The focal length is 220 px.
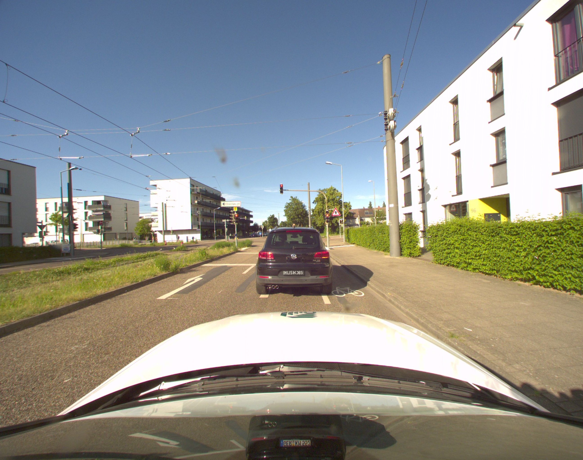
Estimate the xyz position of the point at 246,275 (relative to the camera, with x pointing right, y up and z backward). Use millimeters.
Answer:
(-1749, -1626, -7737)

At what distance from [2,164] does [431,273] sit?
33919mm

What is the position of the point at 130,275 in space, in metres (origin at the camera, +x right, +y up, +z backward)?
(-5.29, -1.49, -7.00)

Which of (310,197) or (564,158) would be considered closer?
(564,158)

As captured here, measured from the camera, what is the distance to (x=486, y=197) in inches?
407

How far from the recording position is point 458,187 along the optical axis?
1187 centimetres

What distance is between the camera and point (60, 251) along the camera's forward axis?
2115 cm

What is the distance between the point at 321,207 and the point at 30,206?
138ft

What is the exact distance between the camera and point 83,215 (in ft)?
194

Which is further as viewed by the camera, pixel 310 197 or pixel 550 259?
pixel 310 197

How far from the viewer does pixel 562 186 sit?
7087mm

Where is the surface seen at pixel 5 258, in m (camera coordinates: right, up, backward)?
(-22.07, -2.25, -16.59)

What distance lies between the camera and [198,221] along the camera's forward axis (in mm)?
60568

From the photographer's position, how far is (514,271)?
18.0 ft

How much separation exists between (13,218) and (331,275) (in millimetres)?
31121

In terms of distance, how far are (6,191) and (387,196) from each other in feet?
106

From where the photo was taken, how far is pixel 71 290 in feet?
18.7

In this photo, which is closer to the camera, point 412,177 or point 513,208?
point 513,208

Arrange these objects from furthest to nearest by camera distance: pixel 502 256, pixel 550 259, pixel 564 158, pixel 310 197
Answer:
pixel 310 197, pixel 564 158, pixel 502 256, pixel 550 259

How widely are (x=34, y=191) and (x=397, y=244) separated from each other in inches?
1322

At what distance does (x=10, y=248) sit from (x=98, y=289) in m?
20.5

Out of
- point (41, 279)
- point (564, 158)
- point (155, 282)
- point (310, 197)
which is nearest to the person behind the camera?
point (155, 282)

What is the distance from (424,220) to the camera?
49.6 ft
